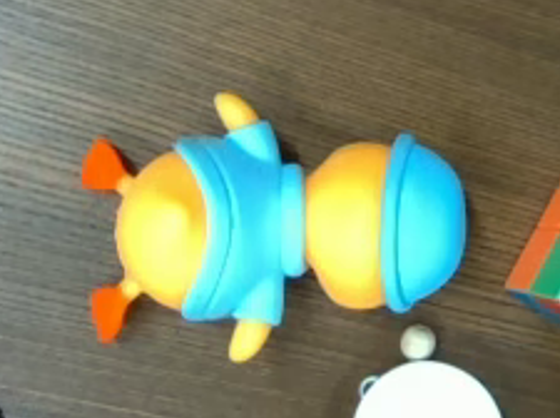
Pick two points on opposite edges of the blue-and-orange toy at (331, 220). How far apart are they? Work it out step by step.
Physical size ~ 9.9 cm
Endpoints: (116, 234), (464, 213)
Size in the image = sqrt((464 - 116)**2 + (234 - 213)**2) = 349 px
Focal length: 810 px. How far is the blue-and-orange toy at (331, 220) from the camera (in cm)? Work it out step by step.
Distance = focal length * physical size / size in the image = 810 * 9.9 / 349 = 23.0 cm
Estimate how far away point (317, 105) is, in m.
0.279
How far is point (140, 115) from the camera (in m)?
0.267
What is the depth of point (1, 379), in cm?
25.2
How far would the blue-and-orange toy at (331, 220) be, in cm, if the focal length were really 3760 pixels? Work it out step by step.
Distance = focal length * physical size / size in the image = 3760 * 9.9 / 349 = 106.7 cm
